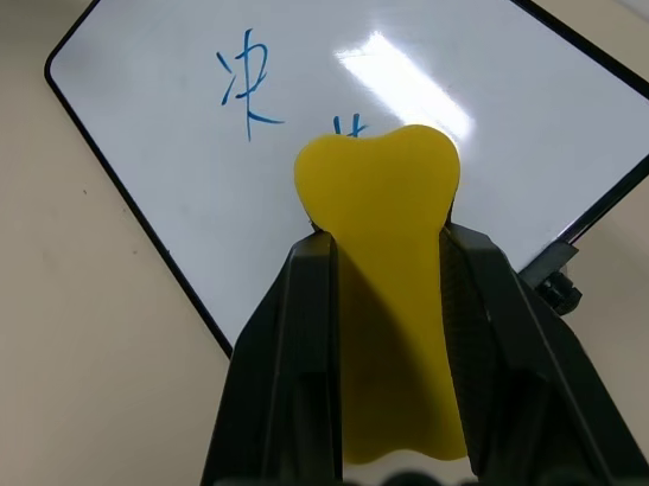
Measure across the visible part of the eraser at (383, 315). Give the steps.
True span: about 6.4 cm
Endpoints: (375, 137), (390, 452)
Apparent span = sqrt((390 - 375)^2 + (452 - 137)^2) = 315 px
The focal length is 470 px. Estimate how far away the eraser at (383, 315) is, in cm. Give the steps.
Distance from the camera = focal length * true span / apparent span = 470 * 6.4 / 315 = 9.5 cm
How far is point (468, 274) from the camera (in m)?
0.076
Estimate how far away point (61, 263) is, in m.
0.237
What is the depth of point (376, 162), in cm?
10.0
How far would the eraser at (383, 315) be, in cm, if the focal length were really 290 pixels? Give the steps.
Distance from the camera = focal length * true span / apparent span = 290 * 6.4 / 315 = 5.9 cm
